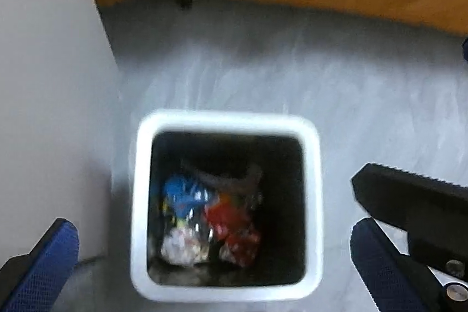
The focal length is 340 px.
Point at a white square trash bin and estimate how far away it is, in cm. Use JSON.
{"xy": [220, 142], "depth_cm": 44.1}
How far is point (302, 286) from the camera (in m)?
0.337
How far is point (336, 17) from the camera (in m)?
0.801
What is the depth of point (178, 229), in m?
0.561
